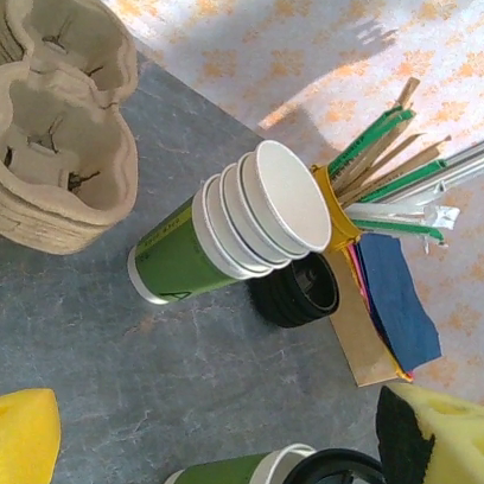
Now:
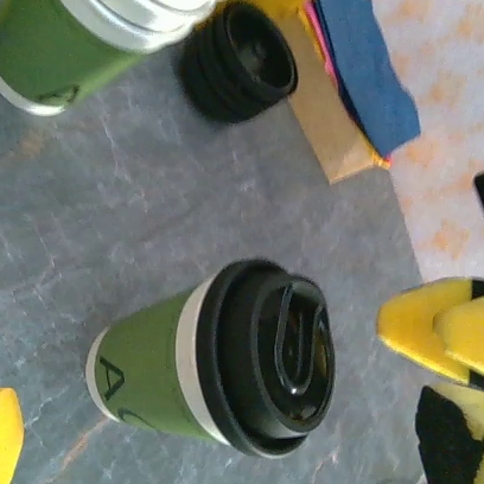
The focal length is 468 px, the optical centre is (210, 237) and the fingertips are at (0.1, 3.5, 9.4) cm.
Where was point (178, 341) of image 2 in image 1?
out of view
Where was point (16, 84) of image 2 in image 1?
[148, 284]
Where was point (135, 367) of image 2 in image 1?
out of view
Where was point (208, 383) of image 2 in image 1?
out of view
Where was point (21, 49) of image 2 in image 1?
[161, 263]
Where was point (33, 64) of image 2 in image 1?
[167, 274]
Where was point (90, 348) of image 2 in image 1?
out of view
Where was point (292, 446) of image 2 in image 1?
out of view
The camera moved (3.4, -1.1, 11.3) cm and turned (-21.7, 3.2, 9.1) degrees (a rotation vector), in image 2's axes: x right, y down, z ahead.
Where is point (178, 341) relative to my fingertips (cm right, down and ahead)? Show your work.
Same point in image 1: out of view, so can't triangulate
Depth ~ 19.8 cm
Right of the camera = (x - centre x) * depth / focal length = (178 - 210) * 19.8 / 468 = -1.4 cm
Down from the camera = (y - centre y) * depth / focal length = (341 - 237) * 19.8 / 468 = 4.4 cm
Offset = (right, down, depth) - fingertips = (-1.4, 4.4, 19.8) - (0.1, 3.5, 9.4) = (-1.5, 0.9, 10.4) cm
If I closed now, would that point be between the fingertips? no
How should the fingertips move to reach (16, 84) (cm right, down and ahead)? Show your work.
Same point in image 1: (148, 284)
Lens distortion: small
Without the rotation = (148, 284) rotated by (21.7, -3.2, -9.1) degrees = (113, 116)
Disparity in x = 113 - 16 = 97 px
Pixels from centre = 113 - 210 = -97 px
Depth = (focal length * move right - pixels from centre * move ahead) / disparity = (468 * 3.4 - (-97) * 11.3) / 97 = (1591.2 - (-1096.1)) / 97 = 2687.3 / 97 = 27.7 cm
Right of the camera = (x - centre x) * depth / focal length = (16 - 210) * 27.7 / 468 = -11.5 cm
Down from the camera = (y - centre y) * depth / focal length = (84 - 237) * 27.7 / 468 = -9.1 cm
Offset = (right, down, depth) - fingertips = (-11.5, -9.1, 27.7) - (0.1, 3.5, 9.4) = (-11.6, -12.6, 18.3) cm
If I closed now, would that point be between the fingertips? no
